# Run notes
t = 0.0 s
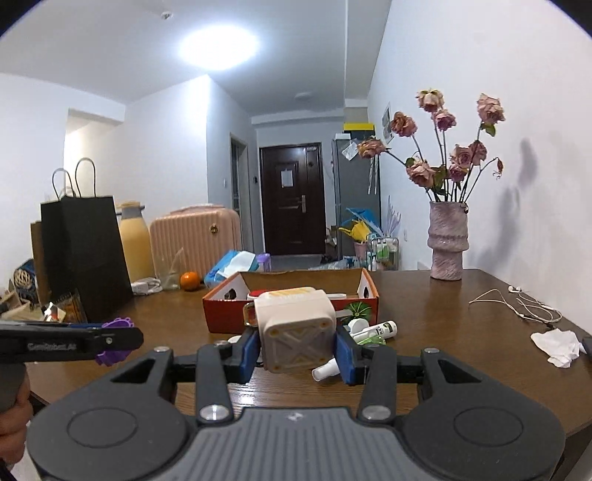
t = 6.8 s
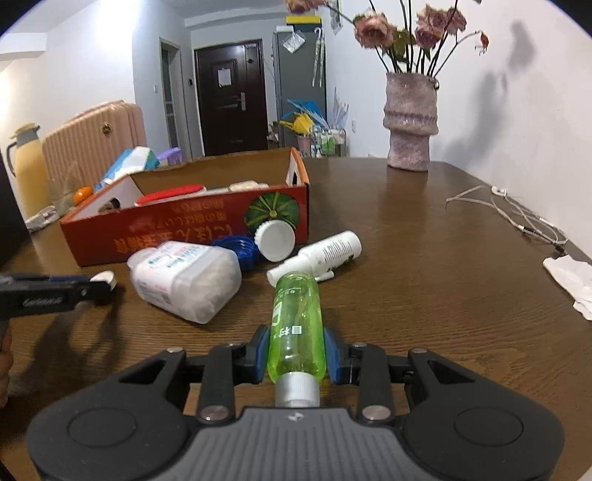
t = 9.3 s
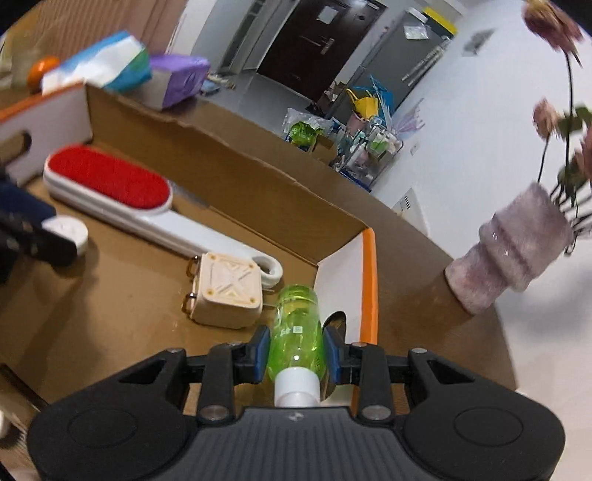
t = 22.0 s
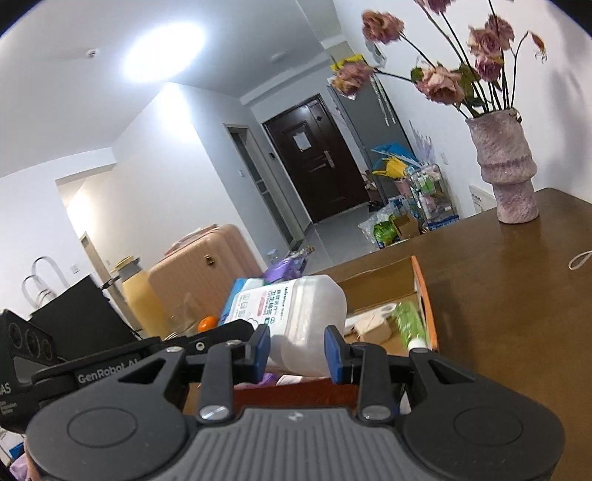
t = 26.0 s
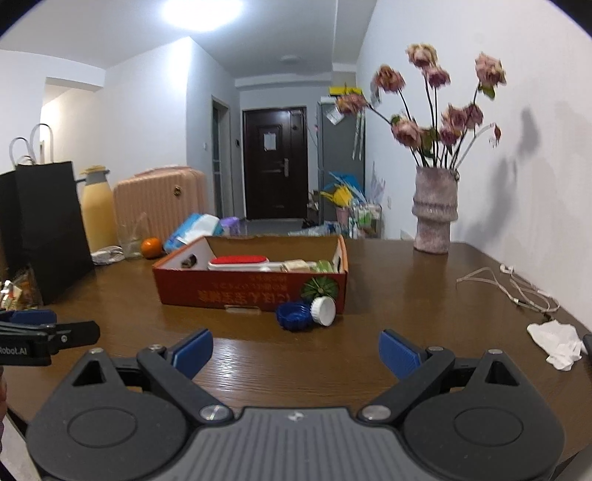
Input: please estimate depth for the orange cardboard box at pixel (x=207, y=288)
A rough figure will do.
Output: I'd say 0.4m.
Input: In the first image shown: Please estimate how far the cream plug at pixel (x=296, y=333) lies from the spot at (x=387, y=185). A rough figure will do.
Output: Close to 2.9m.
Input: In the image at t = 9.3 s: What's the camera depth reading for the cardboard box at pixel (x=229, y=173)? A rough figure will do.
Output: Depth: 0.2m.
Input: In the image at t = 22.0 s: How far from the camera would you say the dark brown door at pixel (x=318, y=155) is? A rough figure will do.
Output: Its depth is about 4.6m.
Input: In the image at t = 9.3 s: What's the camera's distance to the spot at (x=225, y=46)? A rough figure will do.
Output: Depth: 2.4m.
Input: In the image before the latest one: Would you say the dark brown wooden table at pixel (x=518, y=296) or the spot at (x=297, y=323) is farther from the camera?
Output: Probably the dark brown wooden table at pixel (x=518, y=296).
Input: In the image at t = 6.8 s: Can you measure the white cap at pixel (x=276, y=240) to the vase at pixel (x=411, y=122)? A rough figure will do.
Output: Approximately 0.5m.
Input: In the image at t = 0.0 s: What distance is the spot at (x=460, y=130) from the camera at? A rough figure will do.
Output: Its depth is about 0.9m.
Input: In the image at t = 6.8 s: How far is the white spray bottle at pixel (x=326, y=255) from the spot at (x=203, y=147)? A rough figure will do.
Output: It comes to 5.0m.
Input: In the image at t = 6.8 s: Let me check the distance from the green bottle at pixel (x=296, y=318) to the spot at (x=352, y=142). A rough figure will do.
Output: Best guess: 2.0m.
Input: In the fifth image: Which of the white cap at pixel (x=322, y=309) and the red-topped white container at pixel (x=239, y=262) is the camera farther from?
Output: It would be the red-topped white container.
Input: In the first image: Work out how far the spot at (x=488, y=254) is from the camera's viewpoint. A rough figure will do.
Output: That's 0.8m.
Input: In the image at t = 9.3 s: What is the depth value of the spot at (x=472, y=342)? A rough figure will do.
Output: That's 0.4m.
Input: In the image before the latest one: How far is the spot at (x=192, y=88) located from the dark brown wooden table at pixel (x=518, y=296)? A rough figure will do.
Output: That's roughly 3.8m.
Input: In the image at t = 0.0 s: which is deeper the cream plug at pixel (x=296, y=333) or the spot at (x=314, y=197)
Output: It's the spot at (x=314, y=197).
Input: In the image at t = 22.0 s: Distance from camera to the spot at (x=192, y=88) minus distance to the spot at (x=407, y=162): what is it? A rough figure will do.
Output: 0.5m farther.
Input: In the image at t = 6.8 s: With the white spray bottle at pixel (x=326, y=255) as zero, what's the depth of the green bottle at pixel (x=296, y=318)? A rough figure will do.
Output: Close to -0.1m.
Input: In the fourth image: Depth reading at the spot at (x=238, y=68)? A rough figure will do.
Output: The spot at (x=238, y=68) sits about 3.0m away.
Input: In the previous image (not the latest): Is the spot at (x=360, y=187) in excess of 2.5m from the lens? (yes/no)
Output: yes
